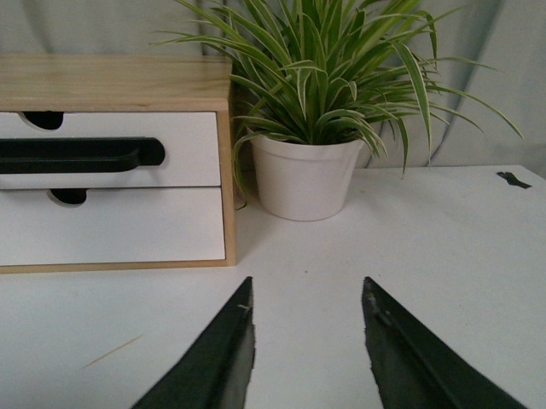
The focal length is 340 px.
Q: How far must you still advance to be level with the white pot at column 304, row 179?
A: The white pot at column 304, row 179: 34.2 cm.
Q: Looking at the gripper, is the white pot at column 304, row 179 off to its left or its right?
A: I'm going with right.
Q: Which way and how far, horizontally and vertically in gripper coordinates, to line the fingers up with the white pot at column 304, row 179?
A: The gripper should go 3.2 cm right and 12.6 cm down.
